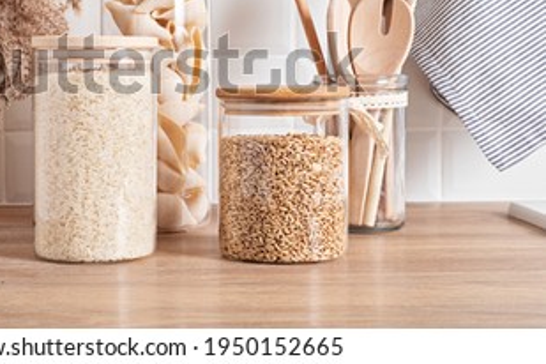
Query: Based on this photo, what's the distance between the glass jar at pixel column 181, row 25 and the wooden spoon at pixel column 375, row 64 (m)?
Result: The estimated distance from the wooden spoon at pixel column 375, row 64 to the glass jar at pixel column 181, row 25 is 0.177 meters.
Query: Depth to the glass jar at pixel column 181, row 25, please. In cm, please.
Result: The glass jar at pixel column 181, row 25 is at a depth of 126.3 centimeters.
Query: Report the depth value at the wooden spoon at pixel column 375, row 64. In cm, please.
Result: The distance from the camera to the wooden spoon at pixel column 375, row 64 is 127.7 centimeters.
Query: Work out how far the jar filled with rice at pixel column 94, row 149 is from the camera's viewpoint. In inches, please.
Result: Along the camera's viewing axis, the jar filled with rice at pixel column 94, row 149 is 44.5 inches out.
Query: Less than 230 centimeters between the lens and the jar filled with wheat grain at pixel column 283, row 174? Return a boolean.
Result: true
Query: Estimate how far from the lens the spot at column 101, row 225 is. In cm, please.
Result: The estimated depth of the spot at column 101, row 225 from the camera is 113.5 centimeters.
